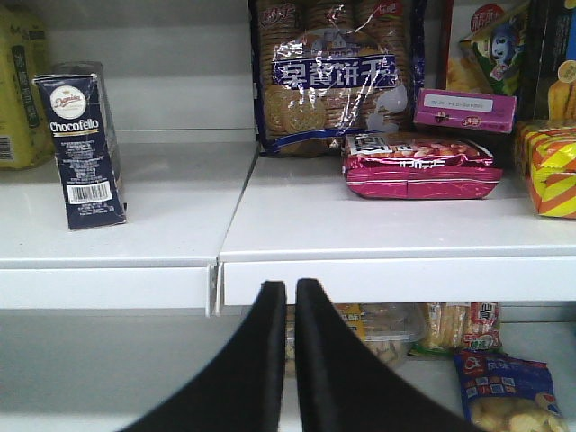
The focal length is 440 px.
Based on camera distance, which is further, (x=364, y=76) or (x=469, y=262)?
(x=364, y=76)

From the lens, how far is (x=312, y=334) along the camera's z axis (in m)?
0.087

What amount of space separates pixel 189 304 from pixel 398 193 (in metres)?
0.192

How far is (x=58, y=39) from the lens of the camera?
1.928ft

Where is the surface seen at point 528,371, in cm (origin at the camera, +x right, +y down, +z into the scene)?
(29.7, 20.9, 55.3)

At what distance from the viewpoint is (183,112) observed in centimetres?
62.1

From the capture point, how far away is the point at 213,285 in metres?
0.310

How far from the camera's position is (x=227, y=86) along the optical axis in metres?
0.605

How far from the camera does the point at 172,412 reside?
0.061m

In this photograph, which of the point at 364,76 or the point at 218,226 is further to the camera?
the point at 364,76

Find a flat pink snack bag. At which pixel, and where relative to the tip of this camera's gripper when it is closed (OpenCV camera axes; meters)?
(418,166), offset (0.106, -0.059, 0.242)

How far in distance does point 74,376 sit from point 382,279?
0.537 meters

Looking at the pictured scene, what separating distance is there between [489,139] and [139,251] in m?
0.325

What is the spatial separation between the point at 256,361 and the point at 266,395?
0.010 metres

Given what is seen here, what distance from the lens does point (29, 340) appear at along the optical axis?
715mm

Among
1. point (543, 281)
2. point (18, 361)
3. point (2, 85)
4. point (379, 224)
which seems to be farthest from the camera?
point (18, 361)

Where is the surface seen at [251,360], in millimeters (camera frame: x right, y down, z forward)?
(-6, 28, 77)

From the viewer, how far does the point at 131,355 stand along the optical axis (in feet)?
2.190
